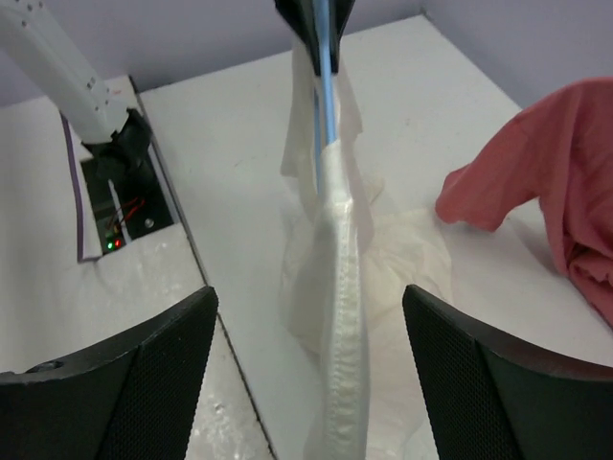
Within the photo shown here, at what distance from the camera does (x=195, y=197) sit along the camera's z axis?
641 mm

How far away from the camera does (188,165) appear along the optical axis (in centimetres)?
67.6

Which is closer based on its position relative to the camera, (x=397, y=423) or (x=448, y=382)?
(x=448, y=382)

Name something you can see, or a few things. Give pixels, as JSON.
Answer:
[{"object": "hanger", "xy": [326, 87]}, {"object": "shirt", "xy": [345, 364]}]

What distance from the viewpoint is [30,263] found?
566 millimetres

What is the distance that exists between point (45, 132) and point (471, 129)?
2.669 ft

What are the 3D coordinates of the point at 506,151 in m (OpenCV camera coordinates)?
(0.229, -0.100, 0.446)

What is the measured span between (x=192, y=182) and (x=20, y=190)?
285 mm

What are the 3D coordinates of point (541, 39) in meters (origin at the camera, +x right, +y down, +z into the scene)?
(0.436, -0.376, 0.713)

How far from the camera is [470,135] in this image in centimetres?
73.2

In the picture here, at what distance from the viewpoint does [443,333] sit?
0.341 feet

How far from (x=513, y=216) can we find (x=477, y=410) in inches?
25.25

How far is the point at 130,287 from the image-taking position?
1.809 ft

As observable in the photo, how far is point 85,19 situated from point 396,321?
74.1 cm

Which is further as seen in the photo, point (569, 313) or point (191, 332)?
point (569, 313)

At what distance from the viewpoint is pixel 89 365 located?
2.82 inches

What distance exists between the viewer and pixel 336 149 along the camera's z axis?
173 mm
